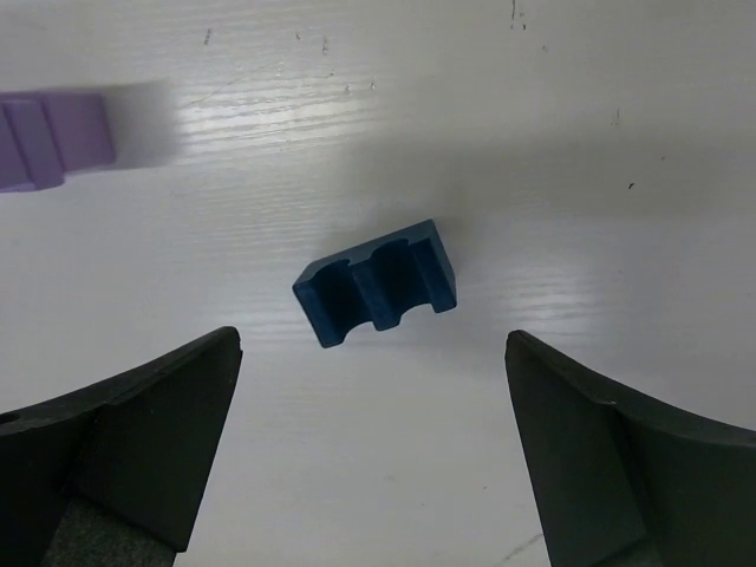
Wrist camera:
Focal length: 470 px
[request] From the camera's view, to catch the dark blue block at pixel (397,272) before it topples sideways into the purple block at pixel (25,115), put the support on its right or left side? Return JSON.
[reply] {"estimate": "left"}
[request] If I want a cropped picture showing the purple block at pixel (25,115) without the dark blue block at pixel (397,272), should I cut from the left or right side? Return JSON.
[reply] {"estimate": "right"}
